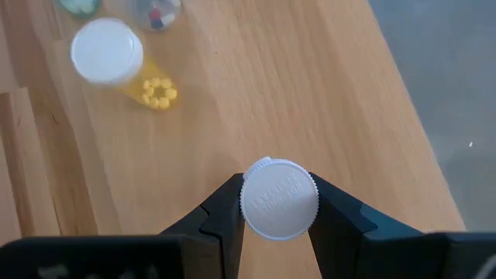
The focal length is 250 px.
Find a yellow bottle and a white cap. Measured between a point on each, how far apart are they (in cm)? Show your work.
Yellow bottle: at (112, 63), depth ≈ 9.8 cm
White cap: at (280, 193), depth ≈ 8.3 cm
Gap in the image plane ≈ 8.0 cm
Depth gap = 9.8 - 8.3 = 1.5 cm
Straight-line distance = √(gap in the image plane² + depth gap²) = √(8.0² + 1.5²) = 8.1 cm
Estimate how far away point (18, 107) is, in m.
0.311
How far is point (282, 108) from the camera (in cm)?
16.1
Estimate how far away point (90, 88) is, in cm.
16.0
